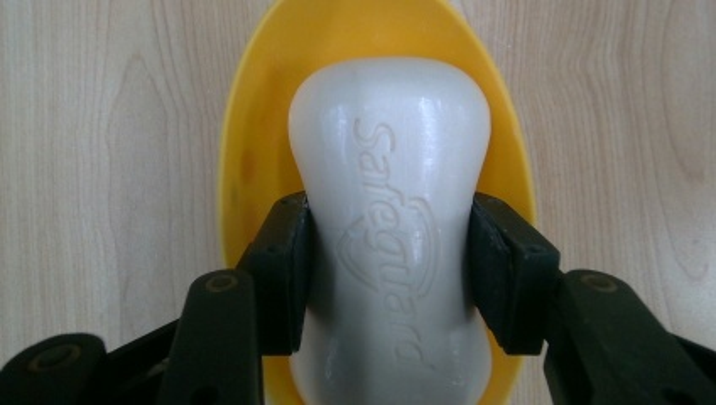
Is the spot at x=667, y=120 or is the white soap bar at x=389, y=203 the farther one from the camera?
Farther: the spot at x=667, y=120
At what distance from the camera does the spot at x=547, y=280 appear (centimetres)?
Approximately 6.9 centimeters.
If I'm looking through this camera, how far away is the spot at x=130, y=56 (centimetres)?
14.0 centimeters from the camera.
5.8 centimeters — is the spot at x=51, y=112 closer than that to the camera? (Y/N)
N.
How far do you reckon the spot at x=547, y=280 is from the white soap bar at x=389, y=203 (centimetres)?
The distance is about 3.3 centimeters.
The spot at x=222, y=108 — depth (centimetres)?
Looks like 14.2 centimeters.
